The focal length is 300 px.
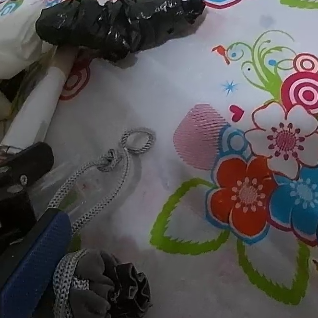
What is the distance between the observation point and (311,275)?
10.7 centimetres

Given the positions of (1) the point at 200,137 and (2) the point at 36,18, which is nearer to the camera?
(1) the point at 200,137

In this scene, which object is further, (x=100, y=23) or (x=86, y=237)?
(x=100, y=23)

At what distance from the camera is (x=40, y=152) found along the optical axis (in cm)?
15.8

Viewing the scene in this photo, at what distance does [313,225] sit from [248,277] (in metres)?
0.04

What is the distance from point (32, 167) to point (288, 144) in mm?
132

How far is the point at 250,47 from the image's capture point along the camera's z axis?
0.17 metres

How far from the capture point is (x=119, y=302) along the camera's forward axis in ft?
0.35

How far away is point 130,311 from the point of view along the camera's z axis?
109mm

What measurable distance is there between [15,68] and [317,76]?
0.19m

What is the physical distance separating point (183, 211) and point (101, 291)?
5.4 cm

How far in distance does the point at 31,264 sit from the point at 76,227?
0.07 m

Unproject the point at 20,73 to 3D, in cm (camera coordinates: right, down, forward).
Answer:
(-11.2, -6.4, 21.0)

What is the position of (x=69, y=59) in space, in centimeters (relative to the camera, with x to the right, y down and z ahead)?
(-6.5, -6.8, 19.4)

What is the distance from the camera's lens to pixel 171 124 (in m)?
0.16

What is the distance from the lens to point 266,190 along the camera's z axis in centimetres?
13.0

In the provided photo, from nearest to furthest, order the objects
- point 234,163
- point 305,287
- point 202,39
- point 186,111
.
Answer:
1. point 305,287
2. point 234,163
3. point 186,111
4. point 202,39

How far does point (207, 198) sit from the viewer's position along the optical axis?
13.6 cm

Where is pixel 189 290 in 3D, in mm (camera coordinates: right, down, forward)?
(12, 58, 121)

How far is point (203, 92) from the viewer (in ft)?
0.53

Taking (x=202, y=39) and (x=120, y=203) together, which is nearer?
(x=120, y=203)

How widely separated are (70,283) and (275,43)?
0.17 m

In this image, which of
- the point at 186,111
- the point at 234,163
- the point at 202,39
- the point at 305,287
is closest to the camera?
the point at 305,287
